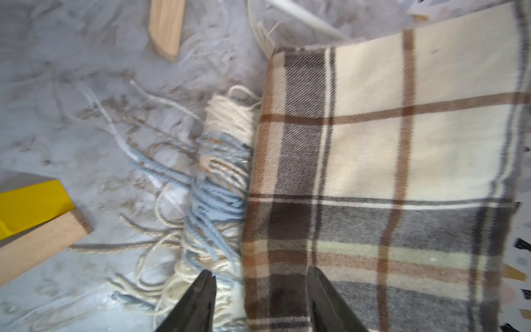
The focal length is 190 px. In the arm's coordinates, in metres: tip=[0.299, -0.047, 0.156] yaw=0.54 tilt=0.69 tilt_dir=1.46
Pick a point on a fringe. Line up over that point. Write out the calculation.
Fringe: pixel (218, 186)
Where the gripper would land: (214, 230)
Offset right in the picture ≈ 0.003 m
Offset up in the picture ≈ 0.042 m
Picture right, in the arm's axes = (cos(yaw), sin(yaw)) = (cos(0.54), sin(0.54)) = (0.858, 0.514)
Picture up, in the arm's axes = (-sin(yaw), cos(yaw)) = (-0.514, 0.858)
Move = offset right · picture right + offset up · picture up = 0.003 · (0.858, 0.514) + 0.042 · (-0.514, 0.858) = (-0.019, 0.038) m
Goal = tip + move = (0.299, -0.047) + (-0.019, 0.038) = (0.280, -0.009) m
Length of the move = √((-0.019)² + 0.038²) = 0.042 m
Lined up before the move (within 0.02 m)? 0.042 ≥ 0.02, so no
